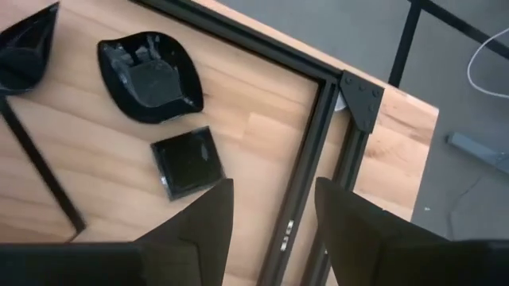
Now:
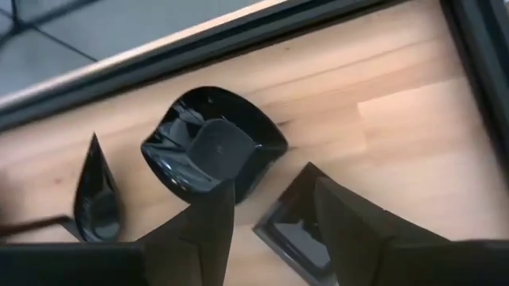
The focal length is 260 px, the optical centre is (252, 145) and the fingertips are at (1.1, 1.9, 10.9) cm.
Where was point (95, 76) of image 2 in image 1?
out of view
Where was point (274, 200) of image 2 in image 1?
[173, 136]
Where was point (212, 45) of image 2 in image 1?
[205, 21]
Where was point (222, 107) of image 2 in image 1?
[177, 62]
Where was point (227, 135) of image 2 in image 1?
[166, 78]
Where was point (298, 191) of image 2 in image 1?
[192, 139]
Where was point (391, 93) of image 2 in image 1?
[270, 118]
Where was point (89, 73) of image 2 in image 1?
out of view
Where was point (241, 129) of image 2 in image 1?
[180, 81]
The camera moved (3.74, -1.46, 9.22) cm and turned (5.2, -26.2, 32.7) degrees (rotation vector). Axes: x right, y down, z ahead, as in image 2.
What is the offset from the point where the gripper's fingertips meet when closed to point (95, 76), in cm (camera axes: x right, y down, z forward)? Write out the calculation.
In image 1: out of view, so can't triangulate
Estimated depth ≈ 22.4 cm
Right of the camera ≈ -13.7 cm
Down from the camera ≈ -6.0 cm
Offset = (right, down, depth) − fingertips = (-13.7, -6.0, 22.4) − (1.1, 1.9, 10.9) = (-14.8, -7.9, 11.5) cm
Between the fingers? no
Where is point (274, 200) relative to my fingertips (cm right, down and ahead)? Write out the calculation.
In image 1: (173, 136)
Lens distortion: small
Corrected for the turn = (173, 136) rotated by (-5.2, 26.2, -32.7) degrees = (302, 169)
Parallax in y = 169 − 200 = -31 px
Pixels from centre = 169 − 145 = 24 px
Depth = (focal length × move down − pixels from centre × move ahead) ÷ parallax = (260 × (-1.46) − 24 × 9.22) ÷ (-31) = (-379.6 − 221.28) ÷ (-31) = -600.88 ÷ (-31) = 19.4 cm
Right of the camera = (x − centre x) × depth ÷ focal length = (274 − 252) × 19.4 ÷ 260 = 1.6 cm
Down from the camera = (y − centre y) × depth ÷ focal length = (200 − 145) × 19.4 ÷ 260 = 4.1 cm
Offset = (right, down, depth) − fingertips = (1.6, 4.1, 19.4) − (1.1, 1.9, 10.9) = (0.5, 2.2, 8.5) cm
Between the fingers? no
